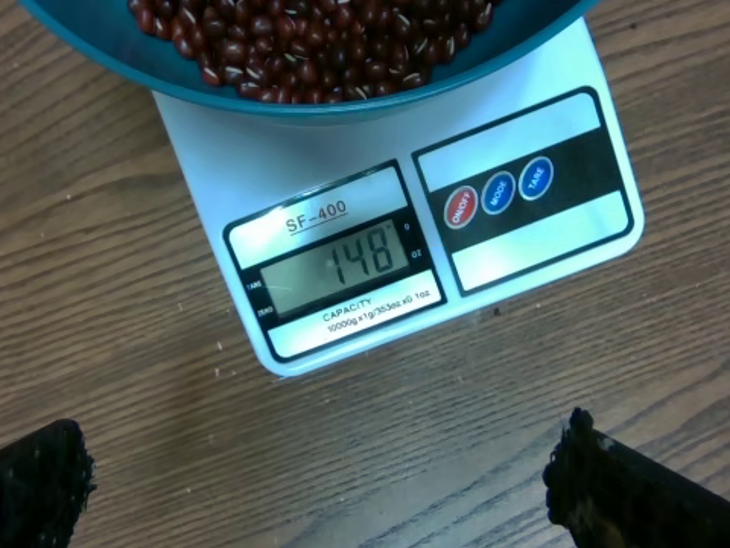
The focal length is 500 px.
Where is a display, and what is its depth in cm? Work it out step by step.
Position in the image: (344, 267)
Endpoints: (269, 292), (398, 242)
Span in pixels = √((398 − 269)² + (292 − 242)²) = 138 px
Real span ≈ 5.1 cm
Depth = focal length × real span / span in pixels = 500 × 5.1 / 138 = 18.5 cm
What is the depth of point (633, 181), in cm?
17.8
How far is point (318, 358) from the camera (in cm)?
18.7
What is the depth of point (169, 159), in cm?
20.1
